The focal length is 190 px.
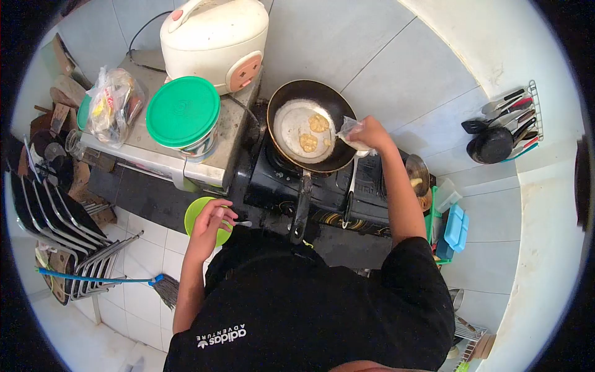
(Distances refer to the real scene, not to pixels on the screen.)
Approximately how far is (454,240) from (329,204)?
2.389 ft

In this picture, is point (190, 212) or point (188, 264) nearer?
point (188, 264)

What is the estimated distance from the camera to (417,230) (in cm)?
36.2

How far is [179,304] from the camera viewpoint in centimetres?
29.1

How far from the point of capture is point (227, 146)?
0.372 meters

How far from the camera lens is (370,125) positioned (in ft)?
1.438

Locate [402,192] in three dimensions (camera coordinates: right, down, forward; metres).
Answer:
(0.226, 0.020, 0.374)

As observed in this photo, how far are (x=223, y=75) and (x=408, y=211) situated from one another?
45.8 cm

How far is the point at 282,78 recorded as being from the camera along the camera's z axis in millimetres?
581

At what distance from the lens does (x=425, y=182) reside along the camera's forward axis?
682mm

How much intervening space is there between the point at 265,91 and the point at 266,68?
0.385 ft

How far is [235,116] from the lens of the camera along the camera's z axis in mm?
387

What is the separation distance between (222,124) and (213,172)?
4.15 inches

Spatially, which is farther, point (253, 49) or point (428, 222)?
point (428, 222)

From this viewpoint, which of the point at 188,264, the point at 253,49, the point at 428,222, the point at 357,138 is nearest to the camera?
the point at 253,49

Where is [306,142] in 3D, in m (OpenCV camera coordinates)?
(0.023, -0.124, 0.562)

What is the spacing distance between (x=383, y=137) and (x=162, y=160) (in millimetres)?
496

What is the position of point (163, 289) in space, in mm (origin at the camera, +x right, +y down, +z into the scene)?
(-1079, 836, 1049)

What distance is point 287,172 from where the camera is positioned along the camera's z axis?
0.559m

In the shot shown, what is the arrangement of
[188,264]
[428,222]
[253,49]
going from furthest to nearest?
1. [428,222]
2. [188,264]
3. [253,49]

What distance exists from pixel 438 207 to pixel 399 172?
0.743m

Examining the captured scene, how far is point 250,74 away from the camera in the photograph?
0.320m
